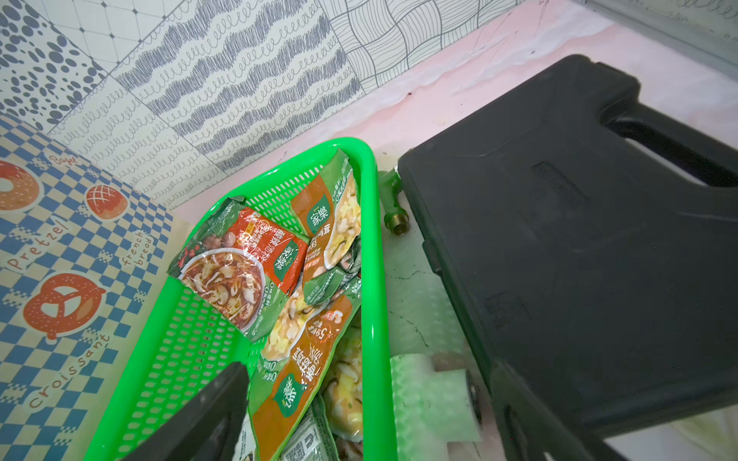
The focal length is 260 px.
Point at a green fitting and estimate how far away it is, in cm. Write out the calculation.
Pixel: (390, 183)
Opposite edges: (387, 172), (399, 235)
Apparent span = √((399 − 387)² + (235 − 172)²) = 64 px
True span ≈ 8.1 cm
Distance from the camera = focal length × true span ÷ apparent span = 260 × 8.1 ÷ 64 = 32.9 cm
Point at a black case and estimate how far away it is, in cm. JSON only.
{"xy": [582, 250], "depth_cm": 14.8}
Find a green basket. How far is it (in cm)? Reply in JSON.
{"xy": [190, 343], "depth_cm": 28.0}
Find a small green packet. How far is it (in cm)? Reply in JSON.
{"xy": [326, 210], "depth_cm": 30.6}
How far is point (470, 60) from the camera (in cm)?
41.1
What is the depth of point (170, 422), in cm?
6.5
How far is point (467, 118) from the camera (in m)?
0.252
